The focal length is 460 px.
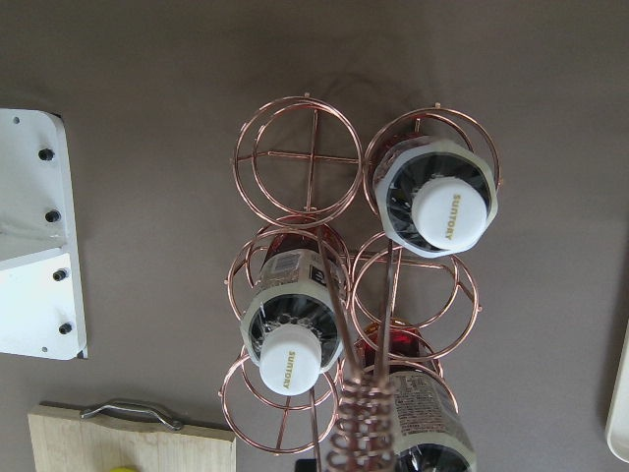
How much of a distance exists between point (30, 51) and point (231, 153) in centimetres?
20.5

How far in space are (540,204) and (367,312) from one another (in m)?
0.184

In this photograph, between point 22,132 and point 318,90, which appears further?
point 22,132

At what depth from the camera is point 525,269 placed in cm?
42.1

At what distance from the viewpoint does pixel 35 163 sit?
1.410ft

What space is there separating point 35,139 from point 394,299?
0.369m

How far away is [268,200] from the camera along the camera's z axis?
1.364 feet

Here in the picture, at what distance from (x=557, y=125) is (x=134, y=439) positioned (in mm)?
527

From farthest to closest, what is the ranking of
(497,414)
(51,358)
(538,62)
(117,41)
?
(51,358) → (497,414) → (117,41) → (538,62)

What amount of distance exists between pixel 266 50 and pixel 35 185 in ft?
0.834

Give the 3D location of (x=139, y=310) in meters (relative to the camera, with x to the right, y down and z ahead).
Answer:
(-0.184, 0.075, 0.477)

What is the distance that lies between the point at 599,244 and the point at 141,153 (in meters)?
0.426

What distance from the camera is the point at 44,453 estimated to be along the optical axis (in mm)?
525

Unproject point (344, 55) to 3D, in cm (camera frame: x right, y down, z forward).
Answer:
(2.5, -15.5, 38.7)

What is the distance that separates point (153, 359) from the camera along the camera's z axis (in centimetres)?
49.3

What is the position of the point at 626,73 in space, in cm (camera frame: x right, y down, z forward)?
(25.2, -13.4, 36.7)

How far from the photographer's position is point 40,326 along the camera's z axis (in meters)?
0.479

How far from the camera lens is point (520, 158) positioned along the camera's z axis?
1.295 feet

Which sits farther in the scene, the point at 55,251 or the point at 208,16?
the point at 55,251

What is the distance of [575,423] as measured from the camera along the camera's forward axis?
0.458 m

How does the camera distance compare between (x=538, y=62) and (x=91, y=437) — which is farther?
(x=91, y=437)

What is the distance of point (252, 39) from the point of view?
39.1cm

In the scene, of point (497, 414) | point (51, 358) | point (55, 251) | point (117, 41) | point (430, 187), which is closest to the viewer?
point (430, 187)
